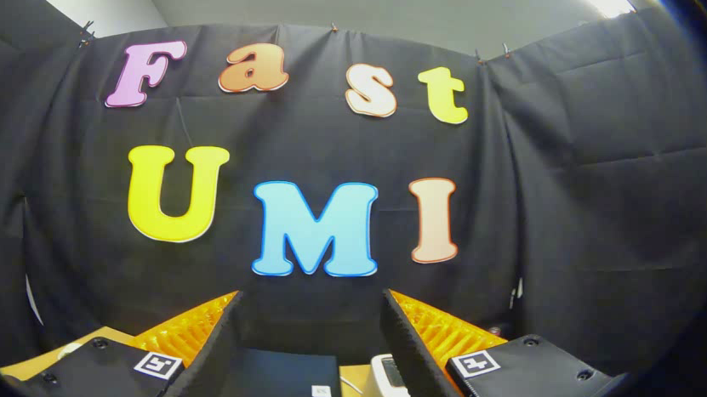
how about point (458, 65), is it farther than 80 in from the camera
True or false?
False

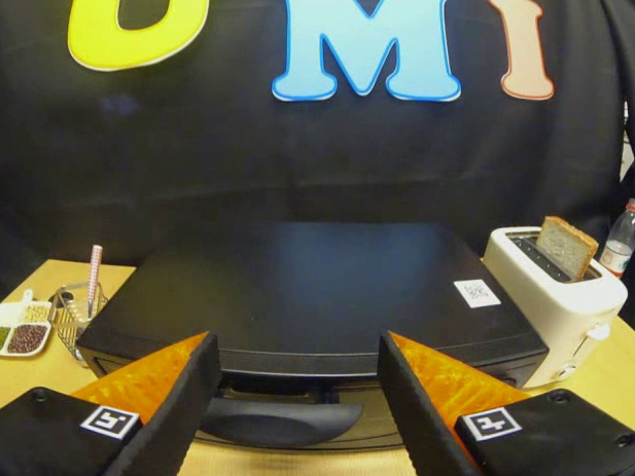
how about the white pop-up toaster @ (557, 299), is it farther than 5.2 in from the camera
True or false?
True

